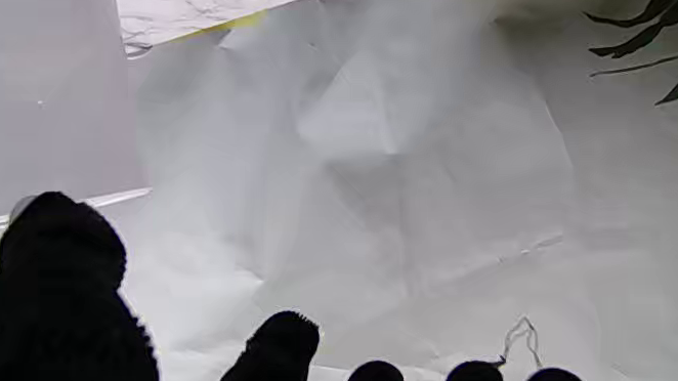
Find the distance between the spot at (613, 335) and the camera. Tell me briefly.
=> Roughly 28.2 inches.
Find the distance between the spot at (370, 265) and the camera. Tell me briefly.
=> Roughly 34.2 inches.
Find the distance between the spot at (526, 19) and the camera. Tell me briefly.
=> Roughly 31.7 inches.
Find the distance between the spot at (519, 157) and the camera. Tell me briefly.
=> Roughly 31.1 inches.
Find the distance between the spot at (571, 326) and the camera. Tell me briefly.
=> Roughly 28.9 inches.
